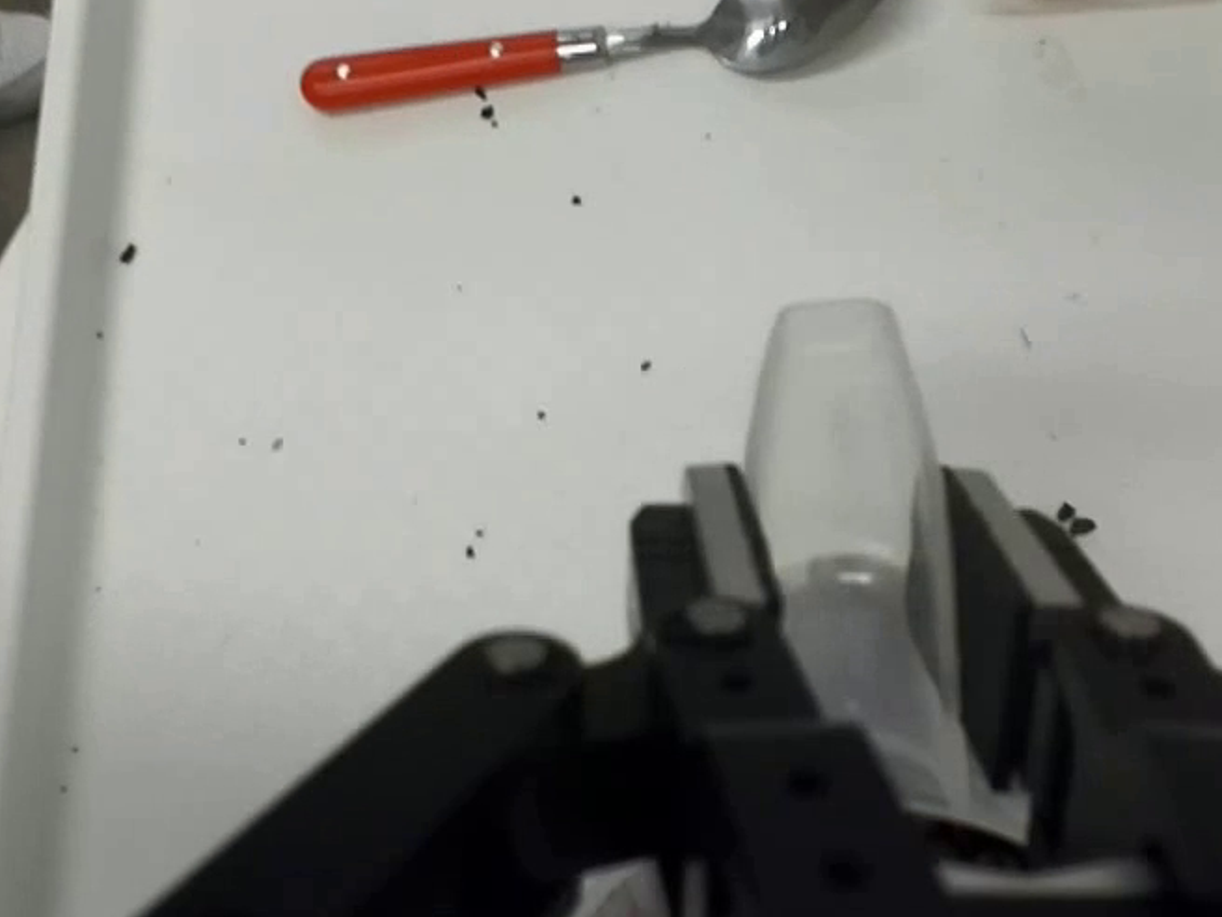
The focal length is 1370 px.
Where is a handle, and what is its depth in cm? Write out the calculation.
Position in the image: (410, 73)
Edge pixels: (302, 88), (559, 56)
Apparent size = √((559 - 302)² + (88 - 56)²) = 259 px
Actual size ≈ 8.4 cm
Distance from the camera = focal length × actual size / apparent size = 1370 × 8.4 / 259 = 44.4 cm
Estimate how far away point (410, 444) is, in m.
0.412
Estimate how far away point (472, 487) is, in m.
0.405
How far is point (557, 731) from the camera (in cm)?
11.3
